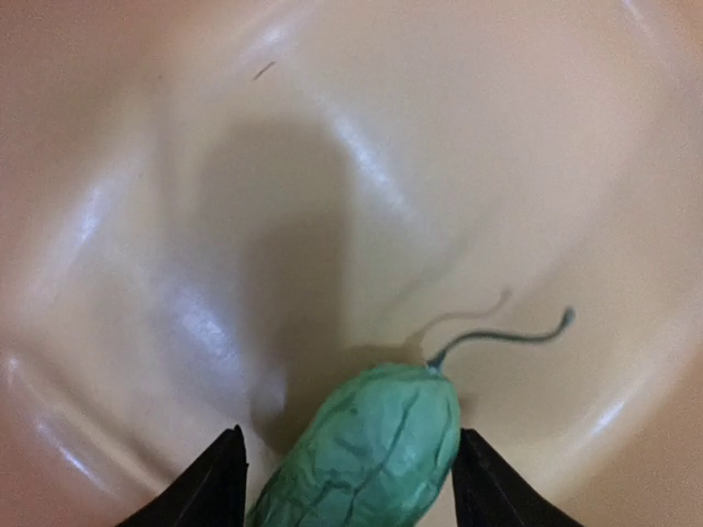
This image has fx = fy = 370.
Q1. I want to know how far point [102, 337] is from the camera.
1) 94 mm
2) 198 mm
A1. 1)

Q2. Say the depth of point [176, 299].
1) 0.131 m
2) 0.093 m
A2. 2)

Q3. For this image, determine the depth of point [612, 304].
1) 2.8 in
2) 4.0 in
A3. 2)

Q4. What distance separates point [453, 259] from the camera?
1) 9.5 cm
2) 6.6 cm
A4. 1)

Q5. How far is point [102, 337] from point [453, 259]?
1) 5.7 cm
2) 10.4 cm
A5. 2)

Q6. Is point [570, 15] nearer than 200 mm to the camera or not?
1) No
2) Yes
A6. 2)

